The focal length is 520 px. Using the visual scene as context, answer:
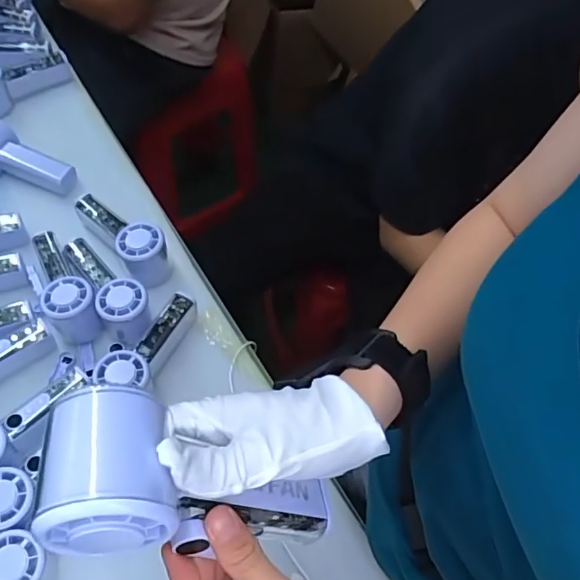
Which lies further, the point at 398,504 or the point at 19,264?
the point at 19,264

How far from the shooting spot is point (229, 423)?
248mm

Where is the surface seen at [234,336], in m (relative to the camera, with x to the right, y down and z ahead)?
(-0.067, 0.057, 0.614)

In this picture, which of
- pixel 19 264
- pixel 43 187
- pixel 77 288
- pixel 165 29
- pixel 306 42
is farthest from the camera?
pixel 306 42

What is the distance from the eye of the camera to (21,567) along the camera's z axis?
40.9 centimetres

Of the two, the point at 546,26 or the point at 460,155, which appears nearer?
the point at 546,26

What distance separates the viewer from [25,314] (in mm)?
571

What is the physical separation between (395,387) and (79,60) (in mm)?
1040

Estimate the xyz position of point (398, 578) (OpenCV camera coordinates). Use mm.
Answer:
(88, 237, 412)

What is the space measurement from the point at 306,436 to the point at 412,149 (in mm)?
561

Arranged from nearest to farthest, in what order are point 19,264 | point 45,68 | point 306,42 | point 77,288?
point 77,288 → point 19,264 → point 45,68 → point 306,42

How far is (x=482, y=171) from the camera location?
771 mm

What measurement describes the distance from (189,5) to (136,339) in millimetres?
720

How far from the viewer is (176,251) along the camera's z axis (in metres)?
0.685

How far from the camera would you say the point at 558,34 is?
612mm

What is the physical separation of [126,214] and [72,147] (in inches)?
5.52

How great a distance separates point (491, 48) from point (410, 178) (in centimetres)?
18.9

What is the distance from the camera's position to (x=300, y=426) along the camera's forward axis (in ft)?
0.803

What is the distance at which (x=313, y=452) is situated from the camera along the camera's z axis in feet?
0.788

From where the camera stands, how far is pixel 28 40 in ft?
2.815

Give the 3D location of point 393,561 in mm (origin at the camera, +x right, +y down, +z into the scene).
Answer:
(83, 219, 405)

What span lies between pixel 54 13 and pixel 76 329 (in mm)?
679

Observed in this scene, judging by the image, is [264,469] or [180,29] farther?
[180,29]
